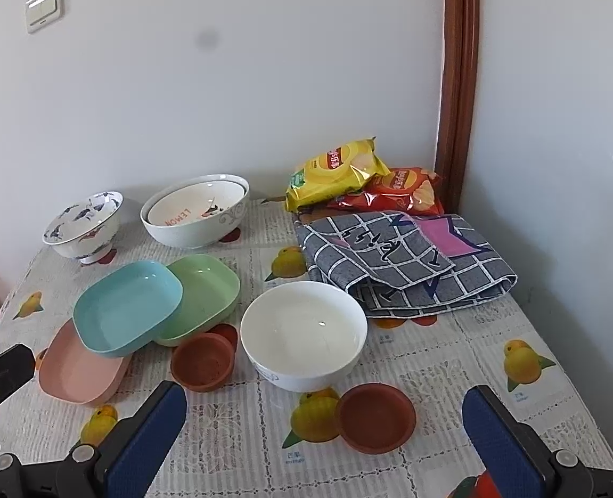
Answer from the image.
**How far are the checked cloth seen at (402, 262) and the spot at (268, 129) from each other in cm? Reply in plain English.**
It's about 38.2cm.

**How far are the spot at (587, 340) and the white bowl seen at (304, 334) from each other in cm? Reply in plain English.**
Straight line: 44.2cm.

**i need the depth for the checked cloth seen at (402, 262)
Measure in cm. Reply in plain English.**
42.8cm from the camera.

**Range to the brown saucer seen at (374, 423) in cm? Reply in plain English.**
It's roughly 26.1cm from the lens.

